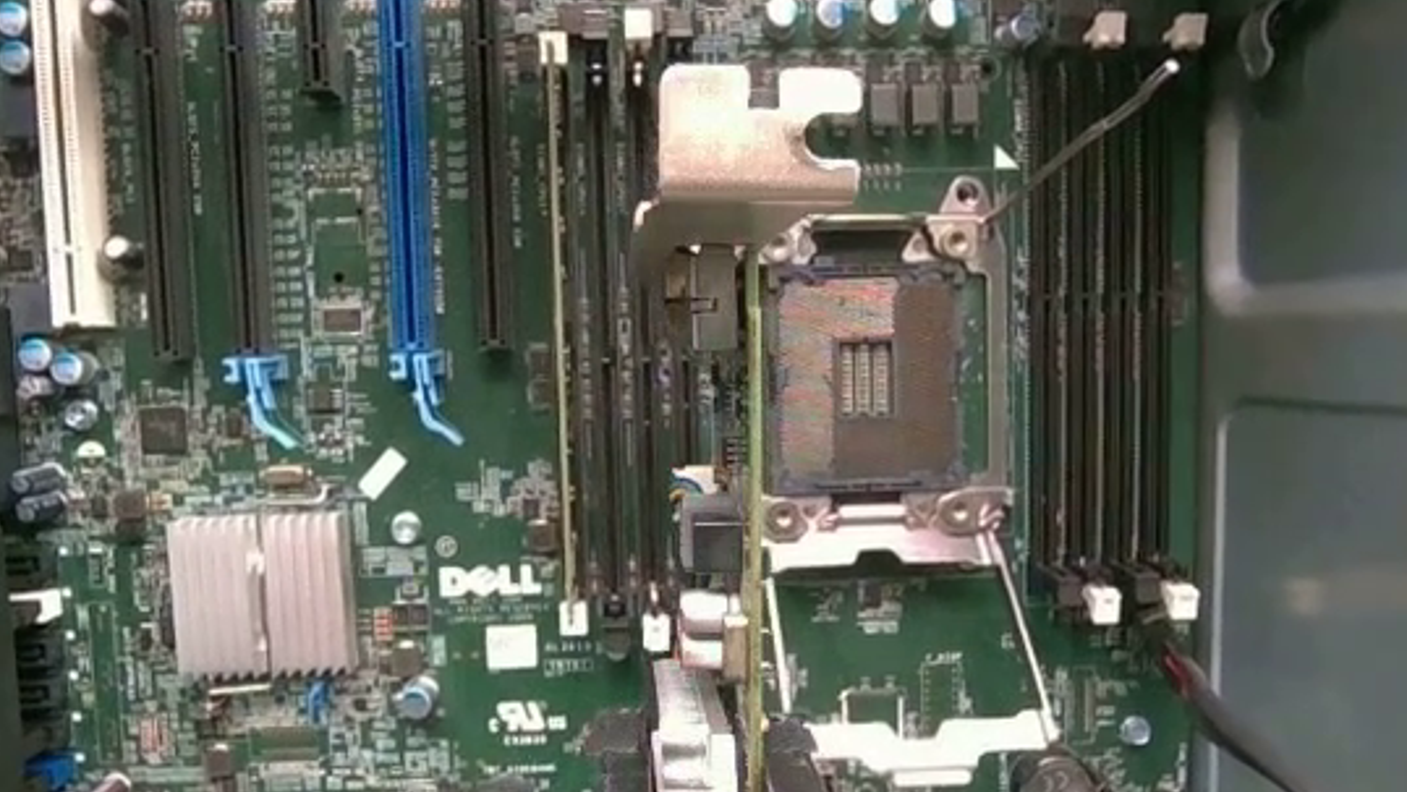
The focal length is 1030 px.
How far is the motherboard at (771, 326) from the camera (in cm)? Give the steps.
Real size ≈ 30.0 cm
Endpoints: (22, 370), (1190, 303)
Apparent size = √((1190 − 22)² + (370 − 303)²) = 1170 px
Depth = focal length × real size ÷ apparent size = 1030 × 30.0 ÷ 1170 = 26.4 cm
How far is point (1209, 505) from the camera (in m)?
0.27
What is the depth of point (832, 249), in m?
0.27
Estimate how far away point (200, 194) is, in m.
0.26
